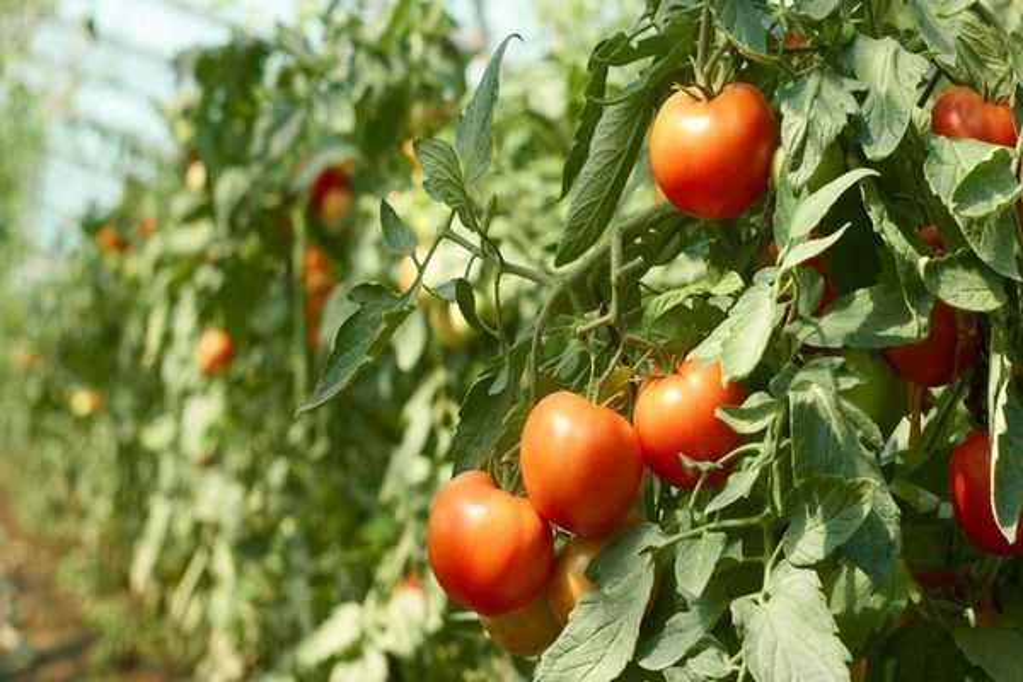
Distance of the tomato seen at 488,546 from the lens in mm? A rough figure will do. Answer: 1063 millimeters
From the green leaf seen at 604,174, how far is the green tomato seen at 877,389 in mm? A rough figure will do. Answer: 180 millimeters
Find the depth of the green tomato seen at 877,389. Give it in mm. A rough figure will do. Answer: 1060 millimeters
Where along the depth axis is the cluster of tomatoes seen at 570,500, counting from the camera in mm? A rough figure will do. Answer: 1053 millimeters
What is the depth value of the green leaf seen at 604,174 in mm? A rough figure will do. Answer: 1103 millimeters
